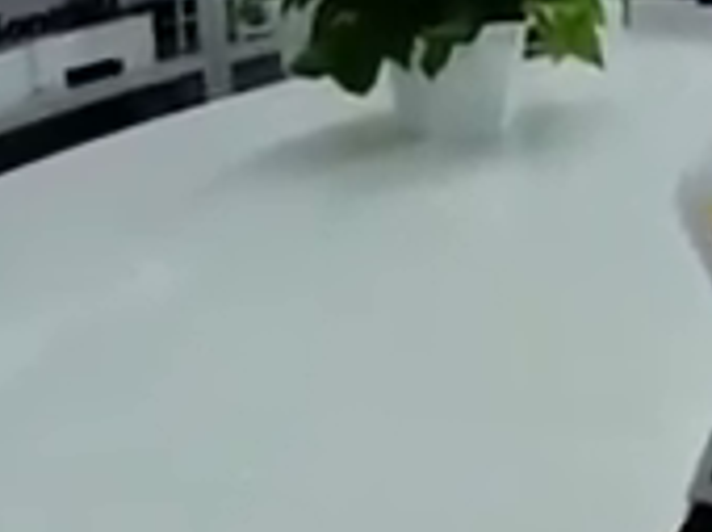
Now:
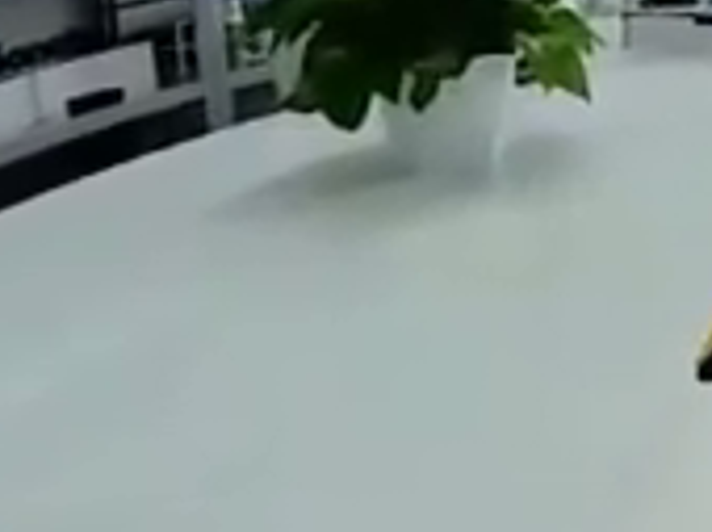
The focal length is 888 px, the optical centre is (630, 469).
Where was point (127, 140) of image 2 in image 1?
[126, 109]
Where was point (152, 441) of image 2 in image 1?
[163, 393]
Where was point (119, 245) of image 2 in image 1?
[124, 206]
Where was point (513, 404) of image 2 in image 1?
[533, 358]
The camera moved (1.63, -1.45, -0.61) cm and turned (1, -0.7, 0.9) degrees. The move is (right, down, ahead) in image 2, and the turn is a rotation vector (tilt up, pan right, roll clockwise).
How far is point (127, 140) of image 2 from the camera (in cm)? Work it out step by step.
Same point in image 1: (126, 109)
Lens distortion: too large to triangulate
Estimated depth ~ 242.7 cm
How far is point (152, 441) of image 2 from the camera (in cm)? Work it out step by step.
Same point in image 1: (163, 393)
Lens distortion: too large to triangulate
Estimated depth ~ 43.2 cm
